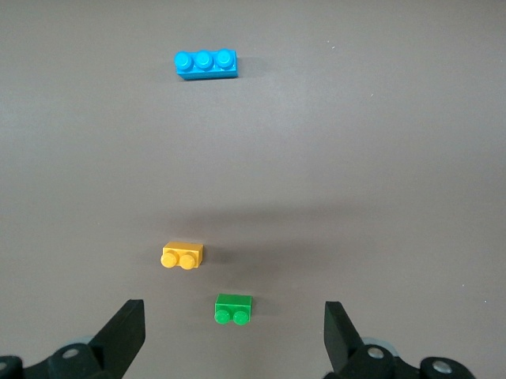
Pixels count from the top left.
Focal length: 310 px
How far should I advance the hand so its fingertips are level with the small green brick @ (231, 307)? Answer in inches. Reply in plain English.
Answer:
Measured along the approach axis, the fingertips are short of the small green brick @ (231, 307) by 14.0 inches.
Based on the hand-eye camera, up or down to aim at the blue three-stud brick @ (202, 65)? Reply in plain English.
Answer:
To aim directly at the blue three-stud brick @ (202, 65), the end effector must shift, in its own camera frame, up.
Looking down the gripper's axis, how far ahead of the tips is the blue three-stud brick @ (202, 65)? Answer in inches. Reply in plain English.
Answer:
For the fingertips to be even with the blue three-stud brick @ (202, 65), the arm must advance 12.5 inches.
how much further forward from the jaw tips to the yellow block
Answer in inches. Reply in plain English.
Answer:
The fingertips would come level with the yellow block after a forward move of 13.7 inches.
